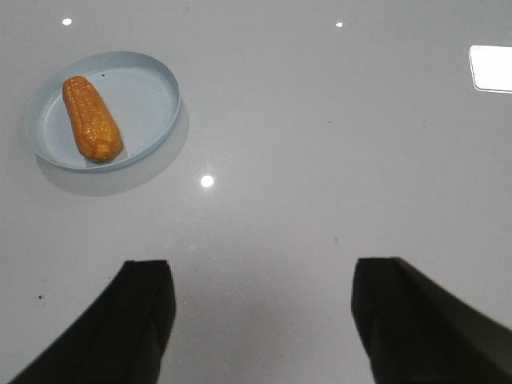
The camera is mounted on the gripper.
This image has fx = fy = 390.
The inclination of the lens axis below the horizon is 60°.
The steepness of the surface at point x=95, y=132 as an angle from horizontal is 17°.
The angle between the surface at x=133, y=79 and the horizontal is 2°.
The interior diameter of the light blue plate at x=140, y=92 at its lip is 7 inches.
